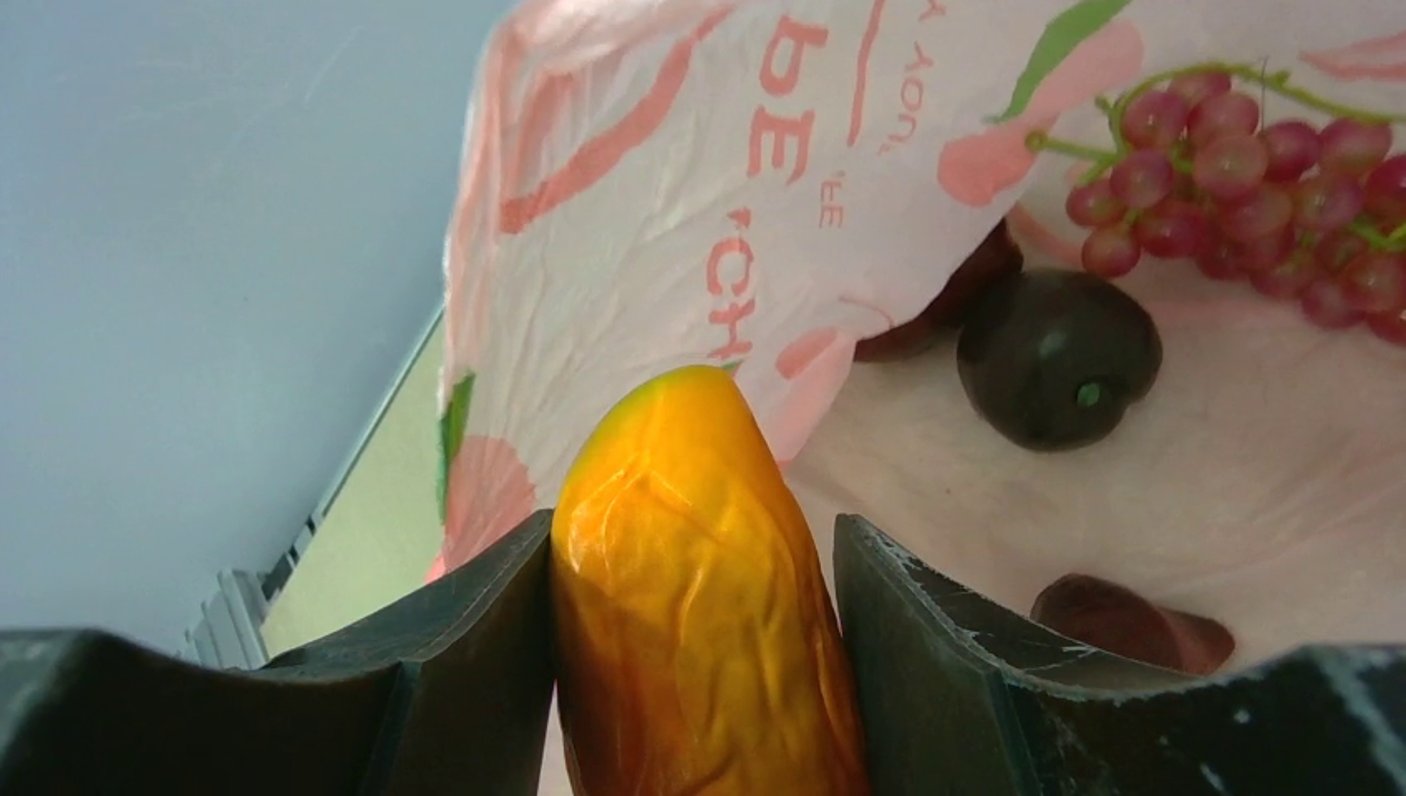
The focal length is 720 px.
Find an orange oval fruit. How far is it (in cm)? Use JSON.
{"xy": [695, 582], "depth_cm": 11.3}
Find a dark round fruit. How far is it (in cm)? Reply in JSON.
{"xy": [1058, 359], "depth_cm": 23.5}
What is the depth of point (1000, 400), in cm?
24.6
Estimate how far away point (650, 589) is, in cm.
11.2
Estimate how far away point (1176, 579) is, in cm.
24.0
